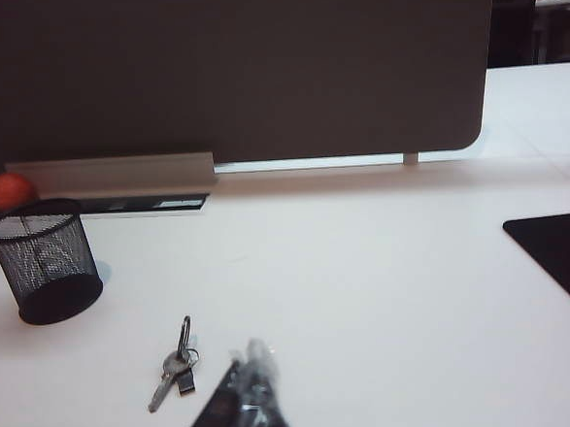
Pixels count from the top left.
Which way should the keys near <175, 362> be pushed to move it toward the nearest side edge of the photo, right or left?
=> left
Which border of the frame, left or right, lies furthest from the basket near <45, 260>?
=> right
